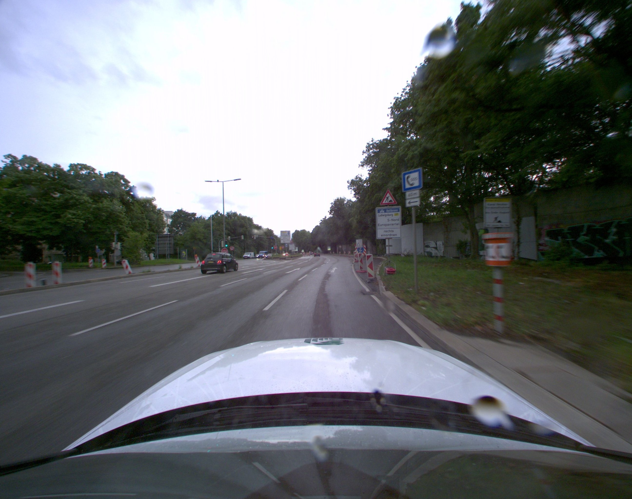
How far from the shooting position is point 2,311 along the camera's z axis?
20.4 ft

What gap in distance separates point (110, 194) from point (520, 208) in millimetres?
62100

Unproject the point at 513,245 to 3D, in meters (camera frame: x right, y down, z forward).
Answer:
(12.08, -0.12, 14.76)

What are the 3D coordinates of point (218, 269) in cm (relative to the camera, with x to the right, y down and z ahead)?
(-680, 139, 1576)

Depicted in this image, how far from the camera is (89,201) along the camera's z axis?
3656cm

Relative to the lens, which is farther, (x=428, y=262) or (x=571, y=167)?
(x=428, y=262)

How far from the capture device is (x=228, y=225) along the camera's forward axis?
79131 mm

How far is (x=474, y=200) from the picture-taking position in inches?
714

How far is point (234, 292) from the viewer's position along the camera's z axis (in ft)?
27.9

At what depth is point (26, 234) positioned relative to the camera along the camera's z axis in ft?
106

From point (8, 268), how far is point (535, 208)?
61.5 m

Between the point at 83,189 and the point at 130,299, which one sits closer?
the point at 130,299

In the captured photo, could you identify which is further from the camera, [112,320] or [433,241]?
[433,241]

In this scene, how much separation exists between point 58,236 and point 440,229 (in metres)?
53.9

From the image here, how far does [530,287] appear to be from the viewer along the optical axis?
6.94 metres

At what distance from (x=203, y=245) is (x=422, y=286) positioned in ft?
213

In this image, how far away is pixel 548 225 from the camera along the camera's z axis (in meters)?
13.9

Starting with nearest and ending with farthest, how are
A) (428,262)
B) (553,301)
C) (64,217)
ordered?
(553,301)
(428,262)
(64,217)

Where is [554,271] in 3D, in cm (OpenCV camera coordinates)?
(808, 80, 815)

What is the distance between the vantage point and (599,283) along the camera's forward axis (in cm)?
657

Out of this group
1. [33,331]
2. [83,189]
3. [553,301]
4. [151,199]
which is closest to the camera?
[33,331]

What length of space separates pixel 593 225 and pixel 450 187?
7.16 m

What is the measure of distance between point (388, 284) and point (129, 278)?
14597 mm
